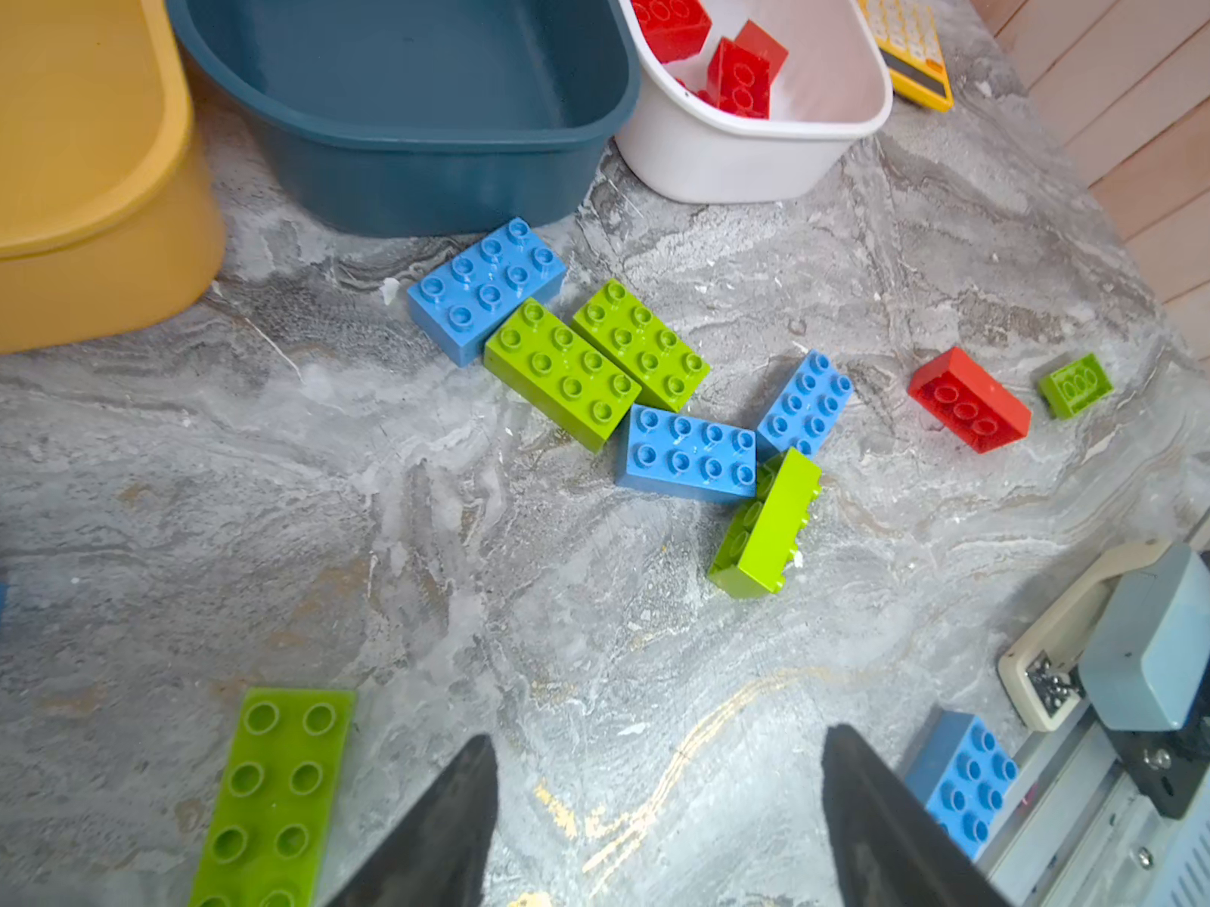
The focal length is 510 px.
which nearer the blue brick at (506, 269) vs the green brick at (259, 867): the green brick
camera depth of the studded lime brick at (617, 323): 24 centimeters
distance from camera to the red lego at (955, 388): 30 centimeters
the studded lime brick at (617, 323) maximum length: 6 centimeters
